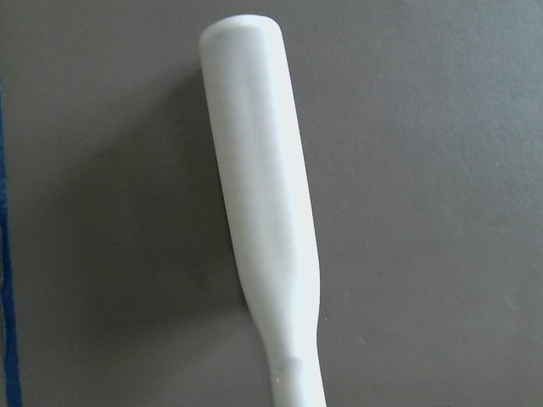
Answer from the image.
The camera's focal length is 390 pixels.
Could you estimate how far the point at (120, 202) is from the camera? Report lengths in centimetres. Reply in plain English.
Close to 24.5 cm.
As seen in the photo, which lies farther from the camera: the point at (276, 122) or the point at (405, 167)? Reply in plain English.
That's the point at (405, 167).
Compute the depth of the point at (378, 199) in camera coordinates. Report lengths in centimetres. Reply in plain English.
23.9 cm from the camera.
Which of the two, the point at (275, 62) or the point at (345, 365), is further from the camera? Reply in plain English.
The point at (345, 365) lies farther out.
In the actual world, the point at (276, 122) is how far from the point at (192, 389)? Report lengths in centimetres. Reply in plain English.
approx 17.9 cm
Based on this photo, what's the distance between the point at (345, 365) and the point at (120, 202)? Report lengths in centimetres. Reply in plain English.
I'd say 17.4 cm.
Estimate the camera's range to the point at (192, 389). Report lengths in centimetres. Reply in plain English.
The camera is 25.0 cm from the point at (192, 389).
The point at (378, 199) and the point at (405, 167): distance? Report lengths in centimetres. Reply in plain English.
I'd say 2.5 cm.
